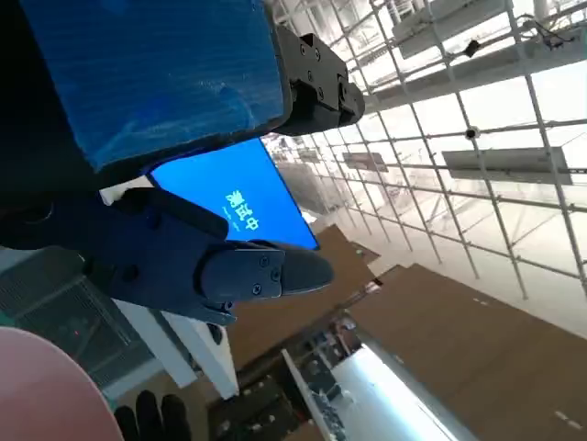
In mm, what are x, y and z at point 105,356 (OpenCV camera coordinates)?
(-573, 409, 1096)

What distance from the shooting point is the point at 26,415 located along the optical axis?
286 mm

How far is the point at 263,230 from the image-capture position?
3.613ft

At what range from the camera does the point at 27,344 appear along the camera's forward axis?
0.273 meters

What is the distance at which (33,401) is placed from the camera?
0.289m

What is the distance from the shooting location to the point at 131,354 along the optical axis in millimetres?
1109

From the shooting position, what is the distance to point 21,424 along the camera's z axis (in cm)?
28.3

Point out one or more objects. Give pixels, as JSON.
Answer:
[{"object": "bright blue screen", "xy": [240, 205]}]

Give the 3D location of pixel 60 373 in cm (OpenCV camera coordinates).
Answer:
(-19.3, 12.5, 29.6)

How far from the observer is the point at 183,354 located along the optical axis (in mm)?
912

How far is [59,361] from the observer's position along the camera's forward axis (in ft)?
0.963
